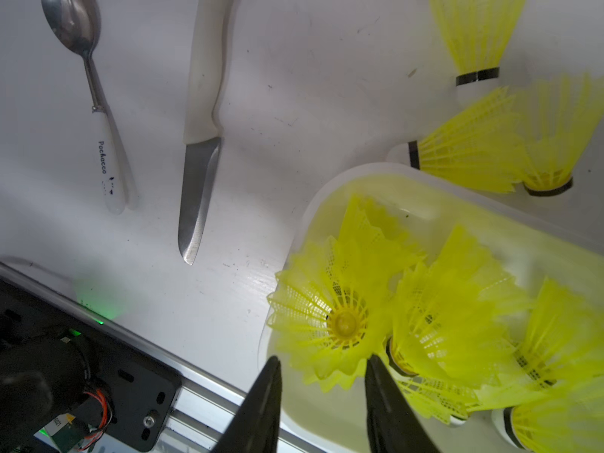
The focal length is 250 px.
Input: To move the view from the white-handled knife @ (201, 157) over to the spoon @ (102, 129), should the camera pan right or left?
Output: Left
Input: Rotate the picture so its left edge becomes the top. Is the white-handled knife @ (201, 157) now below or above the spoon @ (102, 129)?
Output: Below
